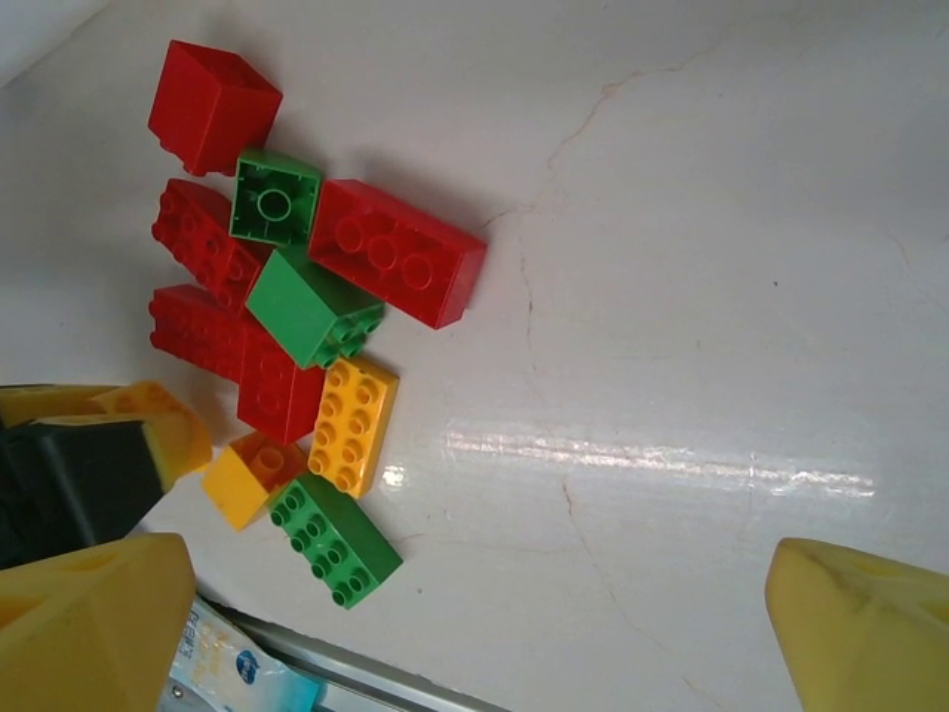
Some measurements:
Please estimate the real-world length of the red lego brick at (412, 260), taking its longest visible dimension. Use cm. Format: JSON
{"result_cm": 6.6}
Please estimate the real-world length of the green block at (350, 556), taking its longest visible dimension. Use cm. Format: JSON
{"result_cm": 6.1}
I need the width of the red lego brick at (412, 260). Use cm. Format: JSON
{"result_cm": 3.5}
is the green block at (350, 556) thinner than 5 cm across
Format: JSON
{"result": true}
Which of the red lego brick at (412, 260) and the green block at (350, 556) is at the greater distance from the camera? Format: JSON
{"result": "green block"}
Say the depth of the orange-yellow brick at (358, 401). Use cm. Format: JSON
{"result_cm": 24.8}
